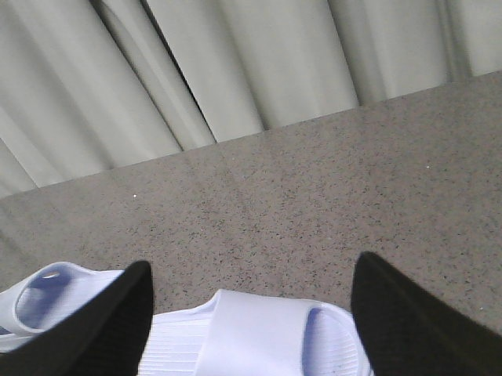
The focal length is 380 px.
Q1. In this image, how far are the gripper's fingertips from the slipper strap at (259, 341)?
A1. 19.2 centimeters.

